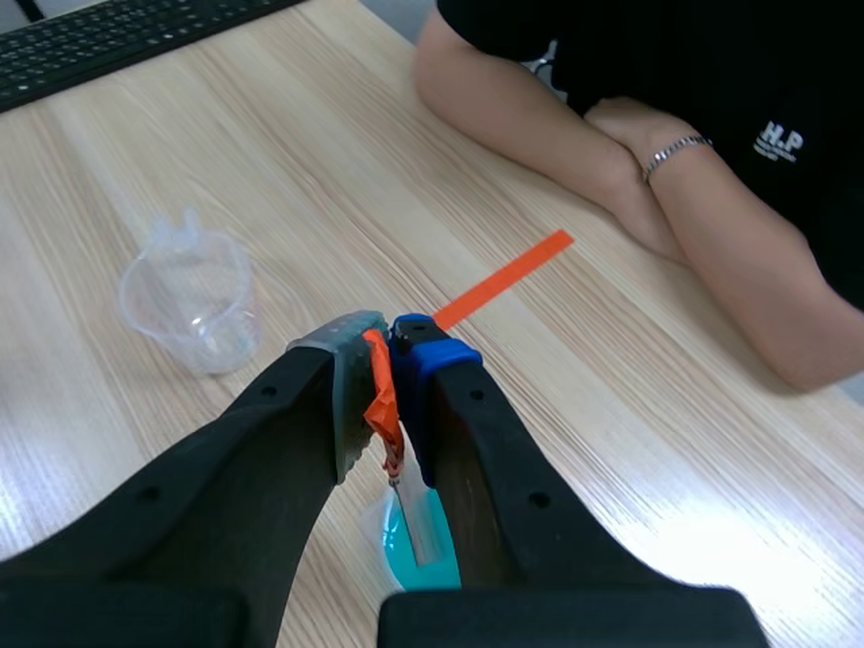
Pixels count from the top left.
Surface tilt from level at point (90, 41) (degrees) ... 1
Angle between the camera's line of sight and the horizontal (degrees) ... 62
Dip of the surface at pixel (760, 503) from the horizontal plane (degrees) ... 0
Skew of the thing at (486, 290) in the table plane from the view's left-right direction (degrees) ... 37
